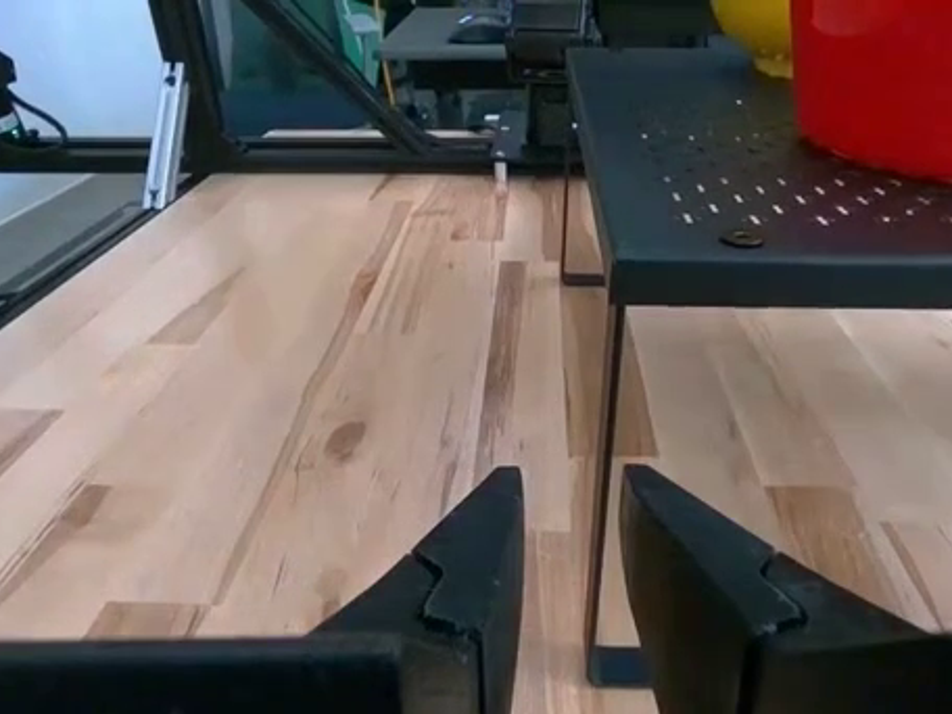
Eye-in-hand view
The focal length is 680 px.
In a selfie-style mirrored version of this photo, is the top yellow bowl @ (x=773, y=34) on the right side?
No.

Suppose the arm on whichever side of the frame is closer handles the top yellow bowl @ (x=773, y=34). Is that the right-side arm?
Yes.

